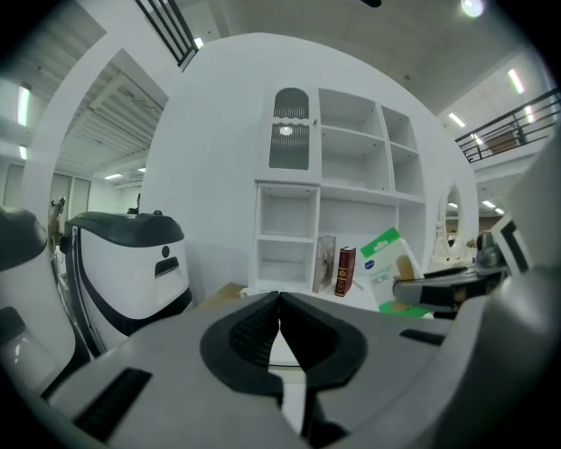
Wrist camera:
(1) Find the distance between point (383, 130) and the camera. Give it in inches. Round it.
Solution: 23 inches.
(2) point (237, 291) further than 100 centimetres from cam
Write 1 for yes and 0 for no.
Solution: 0
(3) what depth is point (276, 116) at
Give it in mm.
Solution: 587 millimetres.
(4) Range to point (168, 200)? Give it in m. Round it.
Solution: 0.89 metres.
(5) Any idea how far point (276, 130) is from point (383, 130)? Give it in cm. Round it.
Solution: 62 centimetres.
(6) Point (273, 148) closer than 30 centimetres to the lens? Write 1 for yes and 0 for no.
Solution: 0
